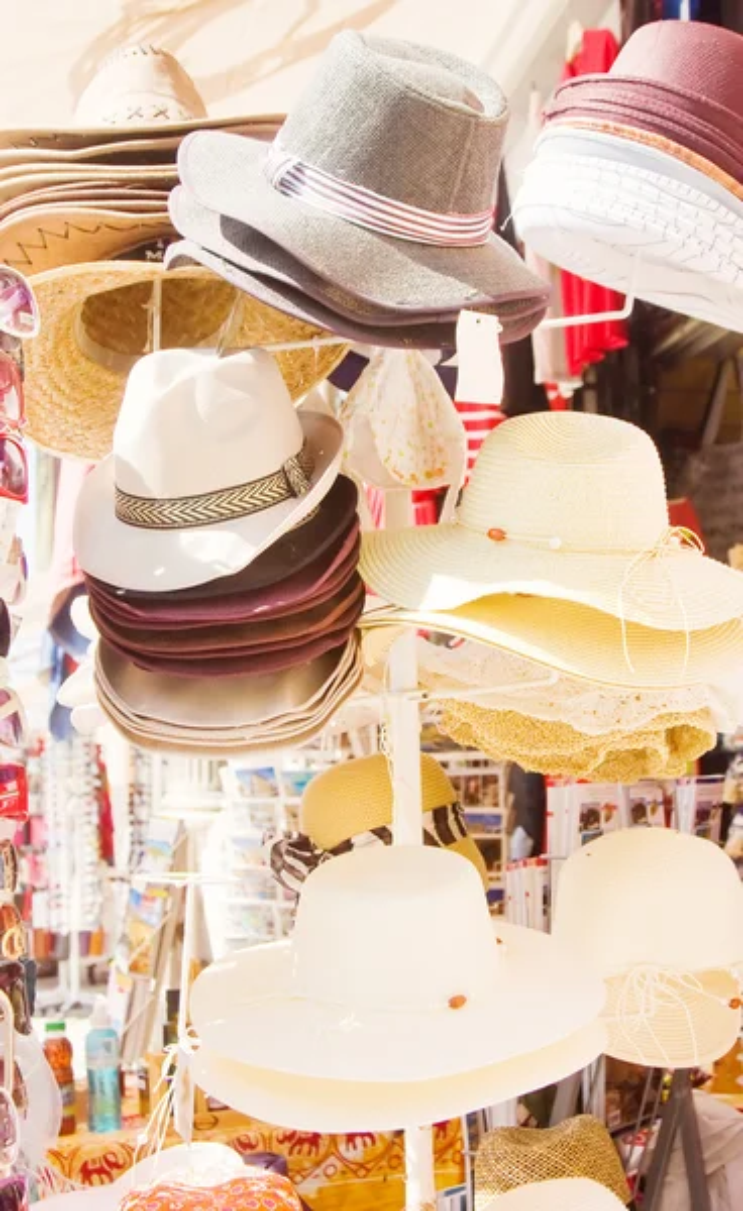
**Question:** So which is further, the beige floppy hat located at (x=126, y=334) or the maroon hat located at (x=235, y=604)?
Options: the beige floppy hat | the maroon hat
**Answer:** the beige floppy hat

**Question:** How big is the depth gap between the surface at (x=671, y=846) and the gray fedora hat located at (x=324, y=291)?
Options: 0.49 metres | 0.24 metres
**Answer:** 0.49 metres

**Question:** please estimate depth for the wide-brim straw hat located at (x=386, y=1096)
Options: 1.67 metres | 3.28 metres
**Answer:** 1.67 metres

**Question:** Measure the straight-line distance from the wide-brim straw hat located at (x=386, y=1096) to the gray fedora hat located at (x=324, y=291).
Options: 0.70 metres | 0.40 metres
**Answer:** 0.70 metres

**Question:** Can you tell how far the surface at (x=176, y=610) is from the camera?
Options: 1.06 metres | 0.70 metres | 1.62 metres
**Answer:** 1.62 metres

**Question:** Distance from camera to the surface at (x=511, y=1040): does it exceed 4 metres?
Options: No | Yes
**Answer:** No

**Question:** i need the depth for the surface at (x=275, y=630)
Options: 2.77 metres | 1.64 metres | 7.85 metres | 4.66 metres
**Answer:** 1.64 metres

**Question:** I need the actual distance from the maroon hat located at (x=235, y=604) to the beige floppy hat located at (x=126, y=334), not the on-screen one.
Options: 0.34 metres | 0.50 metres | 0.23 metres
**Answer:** 0.50 metres

